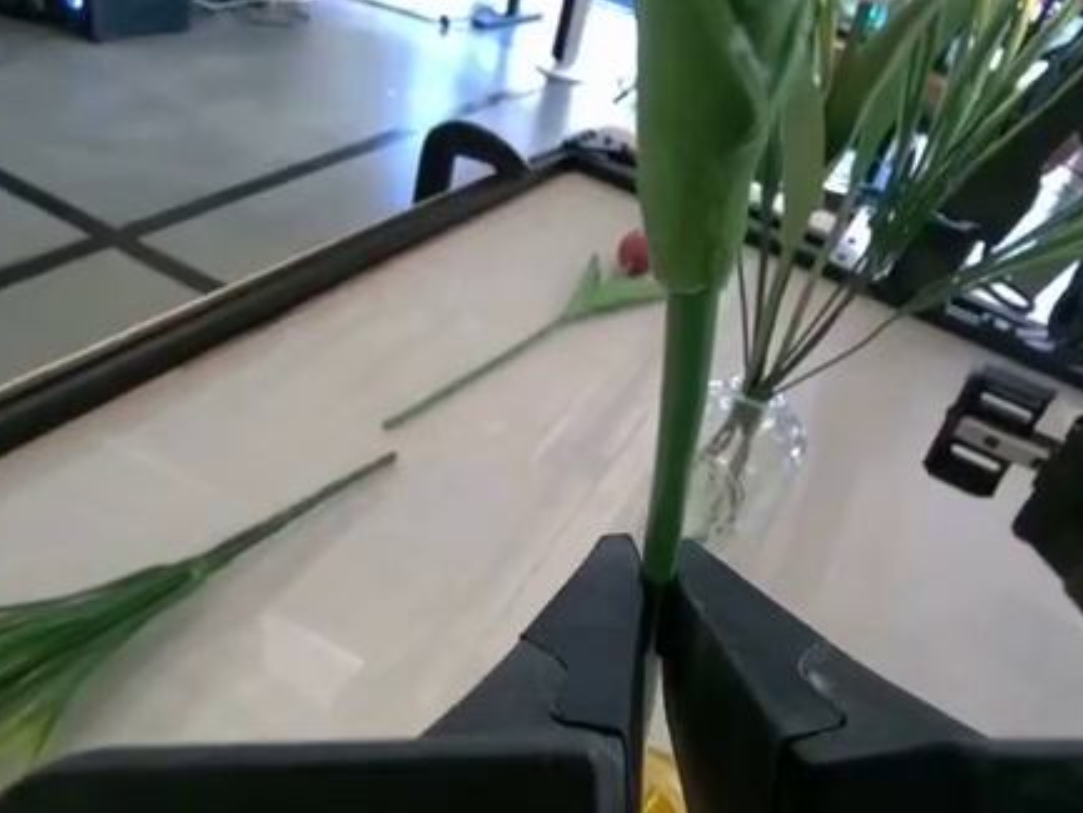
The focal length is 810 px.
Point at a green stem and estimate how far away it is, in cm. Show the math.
Location: (694, 306)
Edges: (666, 582), (693, 293)
Apparent size = sqrt((693 - 666)^2 + (582 - 293)^2) = 290 px
Real size ≈ 3.3 cm
Distance = focal length * real size / apparent size = 810 * 3.3 / 290 = 9.2 cm
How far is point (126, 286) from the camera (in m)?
1.792
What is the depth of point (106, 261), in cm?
184.6
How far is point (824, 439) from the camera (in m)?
0.568
